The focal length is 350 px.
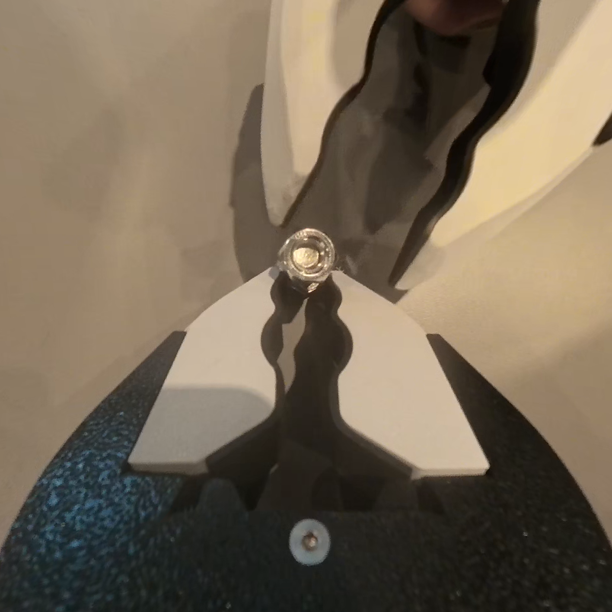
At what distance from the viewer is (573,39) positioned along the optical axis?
0.071 meters

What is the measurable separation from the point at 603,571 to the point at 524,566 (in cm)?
1.4

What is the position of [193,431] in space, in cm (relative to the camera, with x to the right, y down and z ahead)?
(-2.2, 2.5, 7.0)

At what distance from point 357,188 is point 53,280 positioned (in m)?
0.135

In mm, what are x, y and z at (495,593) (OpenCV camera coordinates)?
(24, 37, 46)

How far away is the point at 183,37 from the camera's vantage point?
0.157 m

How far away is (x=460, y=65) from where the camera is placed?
15.7 cm

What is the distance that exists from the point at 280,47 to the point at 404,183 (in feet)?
0.293

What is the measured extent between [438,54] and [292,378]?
16.0 cm

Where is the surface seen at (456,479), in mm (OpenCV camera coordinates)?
(27, 31, 63)

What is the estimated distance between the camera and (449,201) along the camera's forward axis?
8.6 cm

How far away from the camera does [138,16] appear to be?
0.158 m

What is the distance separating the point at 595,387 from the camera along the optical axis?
0.144 meters

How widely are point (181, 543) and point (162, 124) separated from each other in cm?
16.1

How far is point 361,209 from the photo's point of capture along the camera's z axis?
0.495 feet

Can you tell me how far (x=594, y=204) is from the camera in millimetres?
152

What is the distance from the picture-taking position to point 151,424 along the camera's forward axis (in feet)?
0.232
